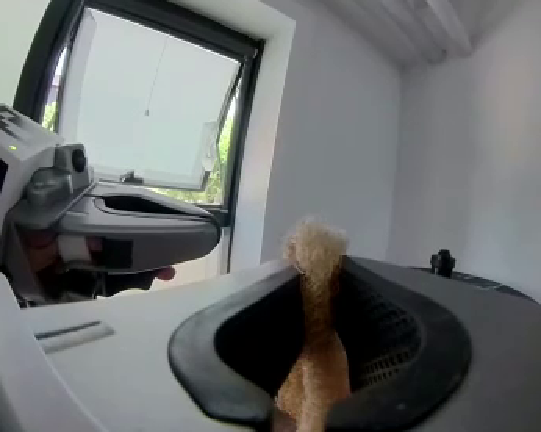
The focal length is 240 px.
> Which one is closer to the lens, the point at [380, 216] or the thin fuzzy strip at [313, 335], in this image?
The thin fuzzy strip at [313, 335].
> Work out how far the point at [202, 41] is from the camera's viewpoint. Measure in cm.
94.7 centimetres.
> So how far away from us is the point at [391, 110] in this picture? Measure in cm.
135.5 centimetres.
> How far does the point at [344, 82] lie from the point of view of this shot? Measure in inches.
41.8 inches.
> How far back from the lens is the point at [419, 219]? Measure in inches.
54.1 inches.
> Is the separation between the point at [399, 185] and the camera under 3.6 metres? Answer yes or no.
Yes.
